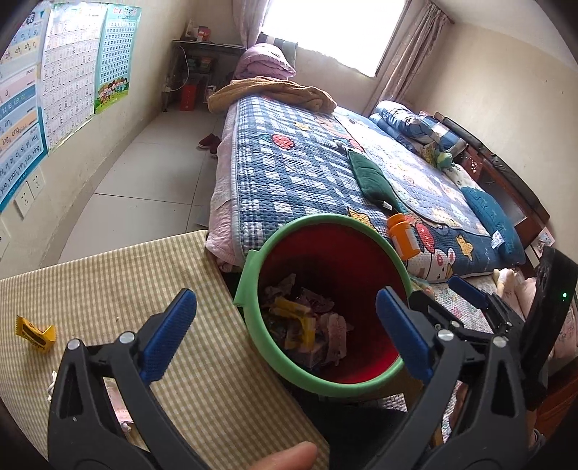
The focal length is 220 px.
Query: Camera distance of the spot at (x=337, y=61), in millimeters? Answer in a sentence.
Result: The spot at (x=337, y=61) is at a depth of 1990 millimeters.
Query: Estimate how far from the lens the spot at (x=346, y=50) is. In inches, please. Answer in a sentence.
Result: The z-distance from the camera to the spot at (x=346, y=50) is 74.4 inches.
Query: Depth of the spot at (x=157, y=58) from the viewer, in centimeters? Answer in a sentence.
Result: The distance between the lens and the spot at (x=157, y=58) is 112.6 centimeters.
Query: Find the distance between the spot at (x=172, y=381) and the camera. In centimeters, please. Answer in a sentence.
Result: The distance between the lens and the spot at (x=172, y=381) is 20.1 centimeters.
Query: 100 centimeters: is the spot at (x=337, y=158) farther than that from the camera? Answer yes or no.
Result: no
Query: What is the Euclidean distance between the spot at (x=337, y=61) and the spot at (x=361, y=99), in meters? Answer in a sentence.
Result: A straight line from the spot at (x=337, y=61) to the spot at (x=361, y=99) would be 0.602 meters long.
